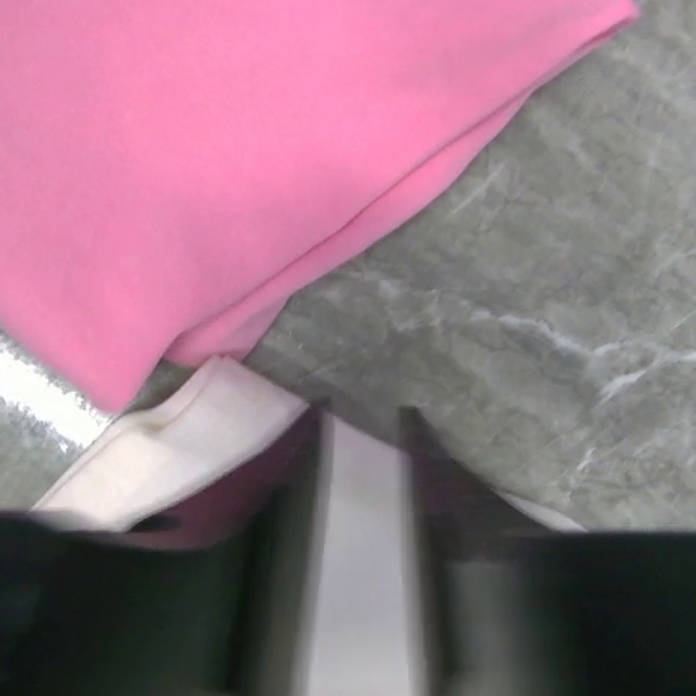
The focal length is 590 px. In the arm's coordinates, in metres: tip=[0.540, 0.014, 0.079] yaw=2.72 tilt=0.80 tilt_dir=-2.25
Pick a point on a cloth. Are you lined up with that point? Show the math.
Cloth: pixel (143, 158)
Spot straight below the gripper: (328, 378)
Gap right in the image ≈ -0.055 m
Gap up in the image ≈ 0.065 m
Image right, in the arm's axes = (cos(yaw), sin(yaw)) = (cos(2.72), sin(2.72)) = (-0.912, 0.409)
Image up, in the arm's axes = (-sin(yaw), cos(yaw)) = (-0.409, -0.912)
Move = gap right × image right + gap up × image up = -0.055 × (-0.912, 0.409) + 0.065 × (-0.409, -0.912) = (0.024, -0.082) m
Goal = tip + move = (0.540, 0.014) + (0.024, -0.082) = (0.564, -0.068) m
Length of the move = √(0.024² + (-0.082)²) = 0.085 m
Lined up (within 0.02 m)? 0.085 ≥ 0.02, so no
